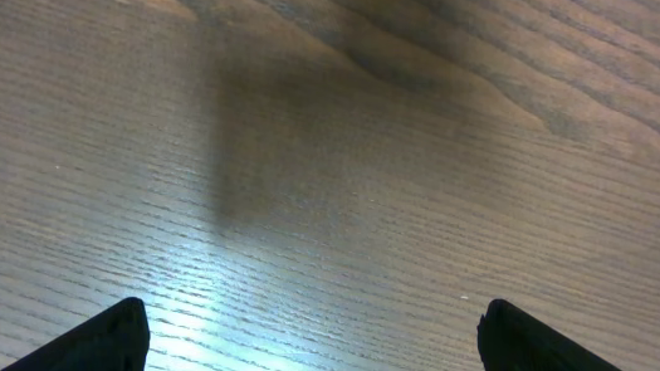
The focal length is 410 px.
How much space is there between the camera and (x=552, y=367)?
69 mm

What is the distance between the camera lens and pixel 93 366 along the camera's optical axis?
7.3cm

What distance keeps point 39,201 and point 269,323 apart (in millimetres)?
111

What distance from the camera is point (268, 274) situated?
0.179m

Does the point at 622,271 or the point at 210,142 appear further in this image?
the point at 622,271

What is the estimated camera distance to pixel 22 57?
15.9 cm

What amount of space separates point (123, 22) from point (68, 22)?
0.073ft

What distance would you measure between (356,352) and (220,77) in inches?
5.34

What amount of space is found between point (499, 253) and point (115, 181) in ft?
0.569

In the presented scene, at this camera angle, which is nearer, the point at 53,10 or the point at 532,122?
the point at 53,10

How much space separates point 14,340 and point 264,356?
0.351 feet

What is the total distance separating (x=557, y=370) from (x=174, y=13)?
6.86 inches

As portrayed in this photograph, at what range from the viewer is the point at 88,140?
16.5cm

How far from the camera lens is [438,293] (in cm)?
18.9

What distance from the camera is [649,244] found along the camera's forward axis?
0.659 ft

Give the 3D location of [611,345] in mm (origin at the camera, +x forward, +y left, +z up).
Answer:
(202, -135, -77)

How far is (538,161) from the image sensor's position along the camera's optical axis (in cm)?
19.1

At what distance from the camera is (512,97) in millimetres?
187

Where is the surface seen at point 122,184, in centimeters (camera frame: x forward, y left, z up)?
(16.8, 8.8, 0.1)

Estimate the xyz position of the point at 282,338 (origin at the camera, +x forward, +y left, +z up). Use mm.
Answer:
(182, 22, -68)

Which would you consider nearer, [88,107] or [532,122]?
[88,107]
